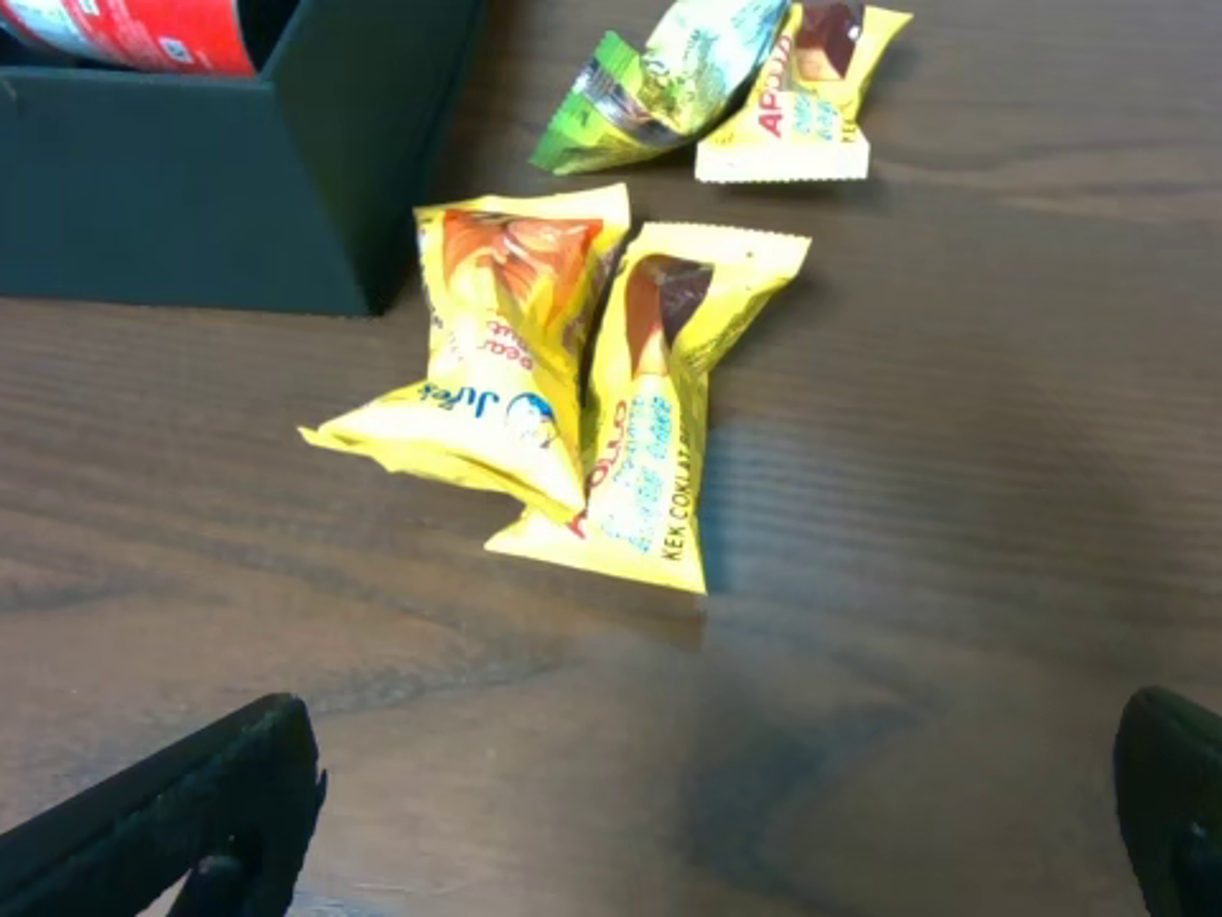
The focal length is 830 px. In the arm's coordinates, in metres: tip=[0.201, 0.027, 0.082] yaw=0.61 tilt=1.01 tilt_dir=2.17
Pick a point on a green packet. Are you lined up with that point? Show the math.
Green packet: pixel (645, 100)
Going straight down, the gripper lands at: (691, 866)
Gap right in the image ≈ -0.019 m
Gap up in the image ≈ 0.211 m
Image right, in the arm's axes = (cos(yaw), sin(yaw)) = (cos(0.61), sin(0.61)) = (0.820, 0.573)
Image up, in the arm's axes = (-sin(yaw), cos(yaw)) = (-0.573, 0.820)
Move = gap right * image right + gap up * image up = -0.019 * (0.820, 0.573) + 0.211 * (-0.573, 0.820) = (-0.136, 0.162) m
New position = tip + move = (0.201, 0.027) + (-0.136, 0.162) = (0.065, 0.189) m
Distance to move = sqrt((-0.136)^2 + 0.162^2) = 0.212 m
Lined up (within 0.02 m)? 0.212 >= 0.02, so no
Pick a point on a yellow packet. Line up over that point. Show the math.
Yellow packet: pixel (701, 271)
Going straight down, the gripper lands at: (691, 866)
Gap right in the image ≈ 0.000 m
Gap up in the image ≈ 0.139 m
Image right, in the arm's axes = (cos(yaw), sin(yaw)) = (cos(0.61), sin(0.61)) = (0.820, 0.573)
Image up, in the arm's axes = (-sin(yaw), cos(yaw)) = (-0.573, 0.820)
Move = gap right * image right + gap up * image up = 0.000 * (0.820, 0.573) + 0.139 * (-0.573, 0.820) = (-0.080, 0.114) m
New position = tip + move = (0.201, 0.027) + (-0.080, 0.114) = (0.121, 0.141) m
Distance to move = sqrt((-0.080)^2 + 0.114^2) = 0.139 m
Already lined up (within 0.02 m)? 0.139 >= 0.02, so no
